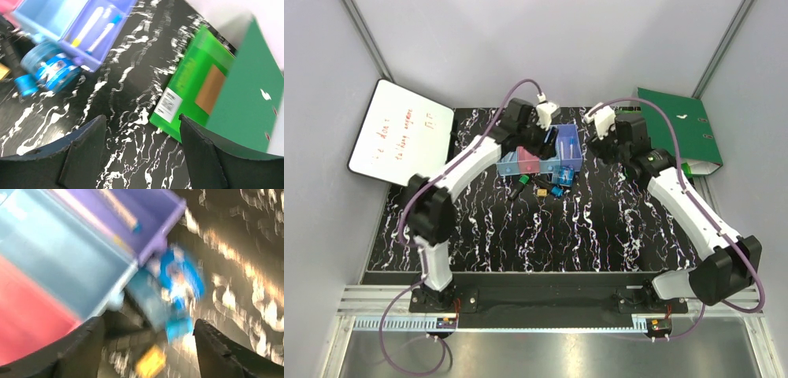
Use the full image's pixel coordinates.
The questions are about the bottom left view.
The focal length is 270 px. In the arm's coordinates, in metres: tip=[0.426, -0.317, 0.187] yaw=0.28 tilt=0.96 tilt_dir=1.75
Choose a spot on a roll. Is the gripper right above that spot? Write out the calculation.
Roll: pixel (178, 277)
Going straight down, the gripper lands at: (129, 318)
Gap right in the image ≈ 0.043 m
Gap up in the image ≈ 0.042 m
Image right, in the arm's axes = (cos(yaw), sin(yaw)) = (cos(0.28), sin(0.28)) = (0.961, 0.276)
Image up, in the arm's axes = (-sin(yaw), cos(yaw)) = (-0.276, 0.961)
Move = gap right · image right + gap up · image up = 0.043 · (0.961, 0.276) + 0.042 · (-0.276, 0.961) = (0.030, 0.052) m
Goal = tip + move = (0.426, -0.317) + (0.030, 0.052) = (0.456, -0.265) m
Length of the move = √(0.030² + 0.052²) = 0.060 m
Lined up (within 0.02 m)? 0.060 ≥ 0.02, so no
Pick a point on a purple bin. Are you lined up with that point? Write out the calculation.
Purple bin: pixel (138, 200)
Going straight down, the gripper lands at: (129, 318)
Gap right in the image ≈ 0.007 m
Gap up in the image ≈ 0.140 m
Image right, in the arm's axes = (cos(yaw), sin(yaw)) = (cos(0.28), sin(0.28)) = (0.961, 0.276)
Image up, in the arm's axes = (-sin(yaw), cos(yaw)) = (-0.276, 0.961)
Move = gap right · image right + gap up · image up = 0.007 · (0.961, 0.276) + 0.140 · (-0.276, 0.961) = (-0.032, 0.136) m
Goal = tip + move = (0.426, -0.317) + (-0.032, 0.136) = (0.394, -0.181) m
Length of the move = √((-0.032)² + 0.136²) = 0.140 m
Lined up (within 0.02 m)? 0.140 ≥ 0.02, so no
